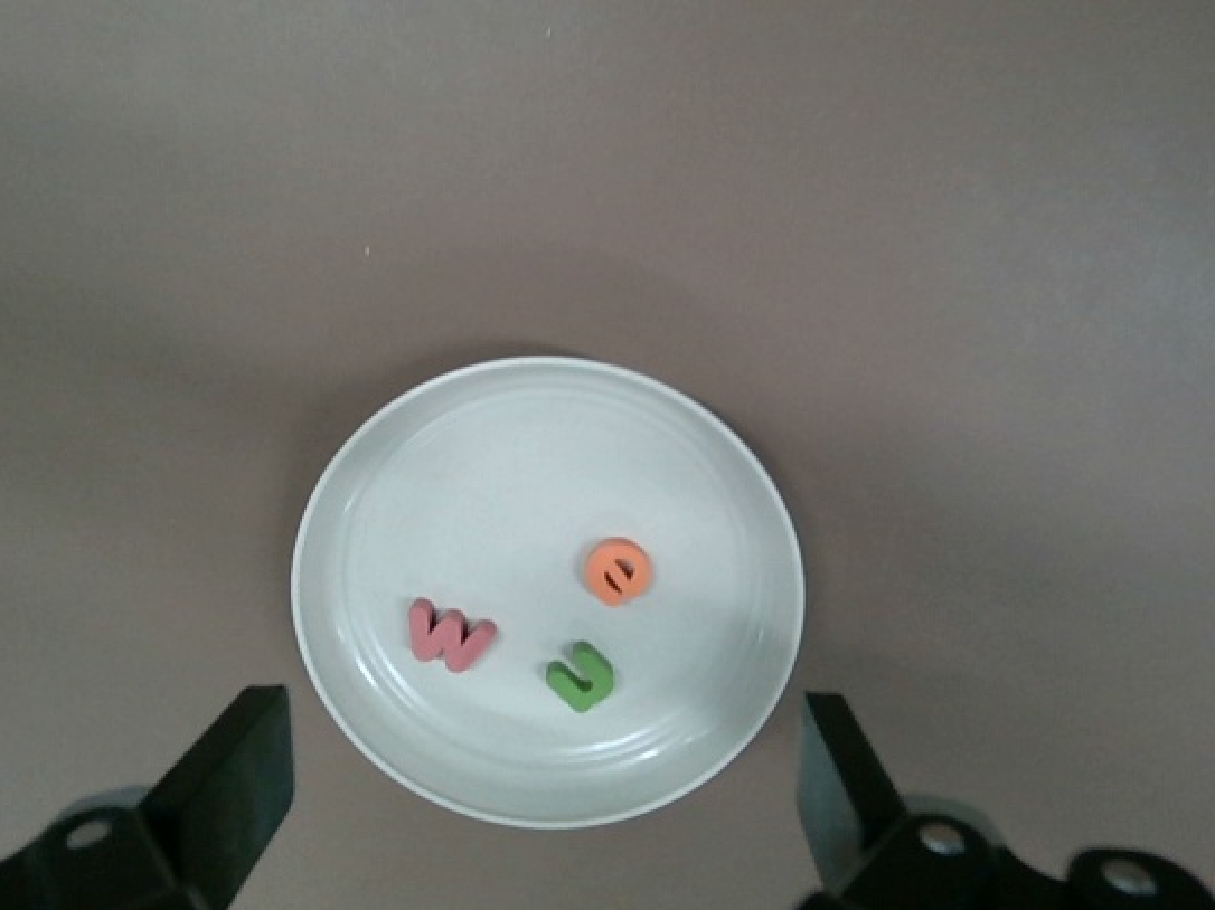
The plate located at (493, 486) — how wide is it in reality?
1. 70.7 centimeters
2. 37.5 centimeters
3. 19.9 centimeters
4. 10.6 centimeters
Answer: 3. 19.9 centimeters
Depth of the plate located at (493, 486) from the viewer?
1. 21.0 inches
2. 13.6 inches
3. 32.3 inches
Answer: 2. 13.6 inches
